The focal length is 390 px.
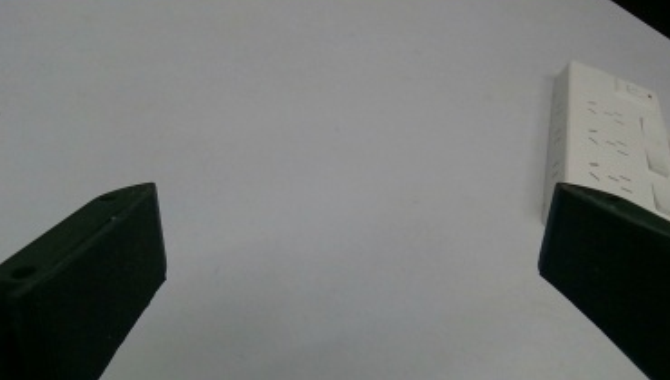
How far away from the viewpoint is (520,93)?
383 millimetres

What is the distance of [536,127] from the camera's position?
1.156 ft

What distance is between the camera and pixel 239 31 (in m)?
0.348

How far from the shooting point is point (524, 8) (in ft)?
1.706

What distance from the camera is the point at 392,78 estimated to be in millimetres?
351

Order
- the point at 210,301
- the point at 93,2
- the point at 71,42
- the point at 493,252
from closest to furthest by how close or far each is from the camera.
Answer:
the point at 210,301 → the point at 493,252 → the point at 71,42 → the point at 93,2

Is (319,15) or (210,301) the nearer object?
(210,301)

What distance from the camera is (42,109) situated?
0.807ft

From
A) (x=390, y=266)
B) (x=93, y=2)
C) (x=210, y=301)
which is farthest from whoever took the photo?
(x=93, y=2)

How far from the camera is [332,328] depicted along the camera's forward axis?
0.200m

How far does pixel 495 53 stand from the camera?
422 millimetres

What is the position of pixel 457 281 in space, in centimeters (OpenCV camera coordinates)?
(7.2, 5.4, 23.4)

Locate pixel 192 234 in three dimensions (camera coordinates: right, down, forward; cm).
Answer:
(-7.9, 2.5, 21.5)

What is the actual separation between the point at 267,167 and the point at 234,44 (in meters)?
0.141

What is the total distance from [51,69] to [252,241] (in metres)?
0.197

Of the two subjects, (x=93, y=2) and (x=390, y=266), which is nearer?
(x=390, y=266)

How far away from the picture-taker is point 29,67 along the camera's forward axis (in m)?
0.267

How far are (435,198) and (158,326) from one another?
187 mm

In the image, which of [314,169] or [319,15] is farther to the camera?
[319,15]

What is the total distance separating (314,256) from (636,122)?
0.314m

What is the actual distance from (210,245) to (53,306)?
0.527ft

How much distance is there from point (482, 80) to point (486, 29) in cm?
10.9

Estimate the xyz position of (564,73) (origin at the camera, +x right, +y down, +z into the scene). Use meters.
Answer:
(0.227, -0.116, 0.394)
